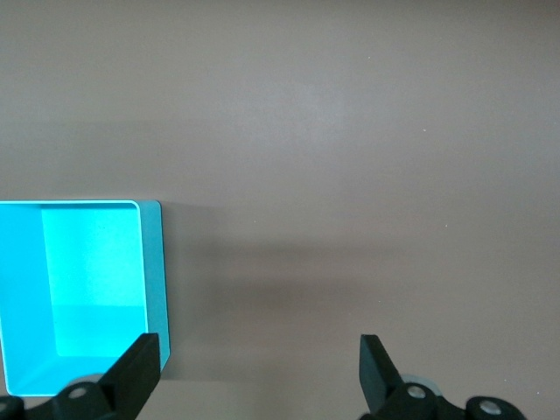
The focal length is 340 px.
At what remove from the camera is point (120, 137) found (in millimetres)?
583

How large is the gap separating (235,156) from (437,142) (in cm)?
33.9

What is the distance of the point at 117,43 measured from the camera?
558mm

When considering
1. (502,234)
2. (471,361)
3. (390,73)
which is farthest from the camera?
(471,361)

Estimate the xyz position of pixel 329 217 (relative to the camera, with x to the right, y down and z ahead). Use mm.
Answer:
(81, 6, 592)

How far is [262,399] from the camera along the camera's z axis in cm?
65.4

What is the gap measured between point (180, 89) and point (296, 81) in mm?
194

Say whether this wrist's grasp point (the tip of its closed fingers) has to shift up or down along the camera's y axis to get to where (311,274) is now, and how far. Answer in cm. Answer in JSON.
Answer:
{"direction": "down", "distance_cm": 4.6}

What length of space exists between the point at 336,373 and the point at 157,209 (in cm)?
44.7

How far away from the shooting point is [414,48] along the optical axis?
54.2cm

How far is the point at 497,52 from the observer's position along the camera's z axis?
0.54m

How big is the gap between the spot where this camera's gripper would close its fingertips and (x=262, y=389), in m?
0.56

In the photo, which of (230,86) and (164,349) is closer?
(230,86)

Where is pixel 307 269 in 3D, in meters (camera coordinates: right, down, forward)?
(0.044, 0.101, 0.609)

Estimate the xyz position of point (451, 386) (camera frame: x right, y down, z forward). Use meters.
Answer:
(0.320, 0.326, 0.635)

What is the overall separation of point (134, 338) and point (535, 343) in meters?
0.74

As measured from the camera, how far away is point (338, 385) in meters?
0.64

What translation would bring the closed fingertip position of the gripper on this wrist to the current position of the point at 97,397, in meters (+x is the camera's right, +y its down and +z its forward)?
(-0.046, -0.007, -0.063)

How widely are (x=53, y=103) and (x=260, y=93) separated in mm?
357

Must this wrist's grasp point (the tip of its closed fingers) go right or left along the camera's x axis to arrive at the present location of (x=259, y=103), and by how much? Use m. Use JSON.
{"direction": "left", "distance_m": 0.029}

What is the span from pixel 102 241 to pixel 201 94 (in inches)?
12.51

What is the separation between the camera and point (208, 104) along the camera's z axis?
1.865 ft

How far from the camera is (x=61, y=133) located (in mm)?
586

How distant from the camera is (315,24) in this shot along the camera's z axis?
54.2cm

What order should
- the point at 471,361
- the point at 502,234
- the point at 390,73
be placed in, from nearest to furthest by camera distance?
the point at 390,73 < the point at 502,234 < the point at 471,361
